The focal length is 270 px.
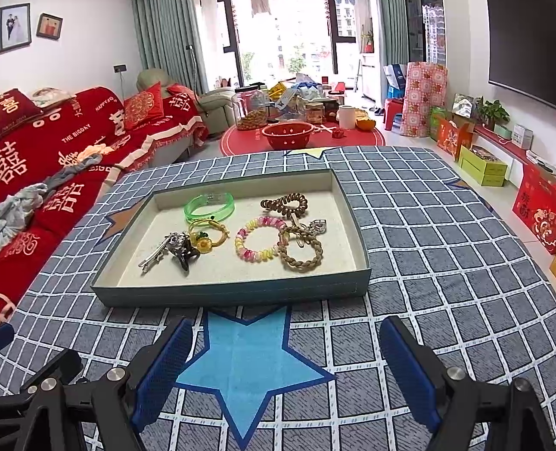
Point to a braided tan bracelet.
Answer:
(301, 247)

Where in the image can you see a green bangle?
(209,207)

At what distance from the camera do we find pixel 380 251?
0.901 ft

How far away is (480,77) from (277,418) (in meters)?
2.891

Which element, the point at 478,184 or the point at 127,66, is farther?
the point at 127,66

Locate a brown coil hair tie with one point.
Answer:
(285,204)

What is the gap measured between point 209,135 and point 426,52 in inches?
98.78

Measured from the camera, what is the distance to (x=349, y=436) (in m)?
0.132

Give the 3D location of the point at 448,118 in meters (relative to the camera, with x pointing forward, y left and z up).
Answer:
(1.925, -1.542, 1.021)

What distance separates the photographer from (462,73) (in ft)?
5.978

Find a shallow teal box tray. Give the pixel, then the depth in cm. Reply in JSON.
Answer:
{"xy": [231, 290], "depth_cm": 22.4}

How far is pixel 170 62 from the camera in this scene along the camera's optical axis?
2.770 meters

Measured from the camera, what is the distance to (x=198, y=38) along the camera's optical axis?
105.10 inches

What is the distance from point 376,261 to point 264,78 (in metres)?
4.803

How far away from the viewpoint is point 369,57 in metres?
3.383

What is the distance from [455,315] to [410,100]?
8.418 ft

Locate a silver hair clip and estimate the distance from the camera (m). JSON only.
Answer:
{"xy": [161, 252], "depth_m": 0.310}

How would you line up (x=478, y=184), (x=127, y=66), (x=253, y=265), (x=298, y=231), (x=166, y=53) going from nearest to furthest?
(x=253, y=265) → (x=298, y=231) → (x=478, y=184) → (x=127, y=66) → (x=166, y=53)

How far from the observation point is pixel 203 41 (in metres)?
2.891

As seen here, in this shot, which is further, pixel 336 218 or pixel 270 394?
pixel 336 218

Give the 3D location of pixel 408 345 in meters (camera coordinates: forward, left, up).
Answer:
(0.078, -0.046, -0.042)

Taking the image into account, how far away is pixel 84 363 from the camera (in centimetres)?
19.1

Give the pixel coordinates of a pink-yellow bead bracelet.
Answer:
(259, 240)
